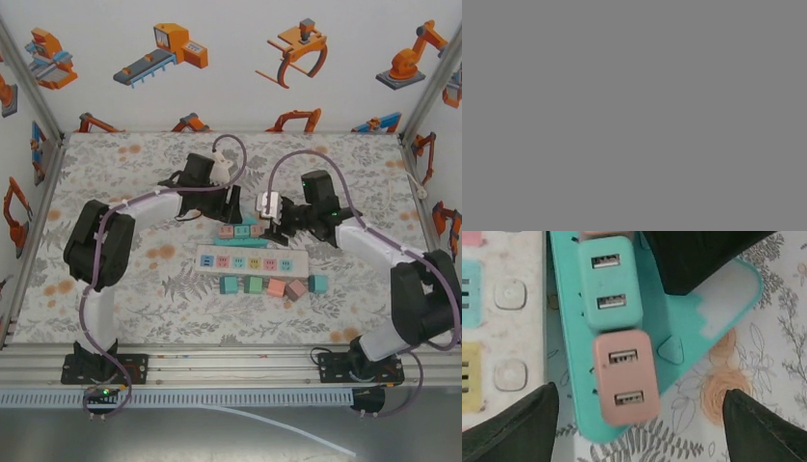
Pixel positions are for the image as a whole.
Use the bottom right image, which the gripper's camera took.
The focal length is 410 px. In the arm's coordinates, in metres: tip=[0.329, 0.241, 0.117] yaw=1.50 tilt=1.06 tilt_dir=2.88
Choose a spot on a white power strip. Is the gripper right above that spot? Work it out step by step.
White power strip: pixel (466, 295)
Spot straight below the gripper: (618, 399)
Offset right in the picture ≈ -0.067 m
Offset up in the picture ≈ 0.051 m
Picture right, in the arm's axes = (cos(yaw), sin(yaw)) = (cos(1.50), sin(1.50)) = (0.071, 0.997)
Picture up, in the arm's axes = (-sin(yaw), cos(yaw)) = (-0.997, 0.071)
Move = offset right · picture right + offset up · picture up = -0.067 · (0.071, 0.997) + 0.051 · (-0.997, 0.071) = (-0.056, -0.063) m
Target = tip + move = (0.329, 0.241) + (-0.056, -0.063) = (0.273, 0.178) m
Length of the move = √((-0.056)² + (-0.063)²) = 0.084 m
Lined up (within 0.02 m)? 0.084 ≥ 0.02, so no
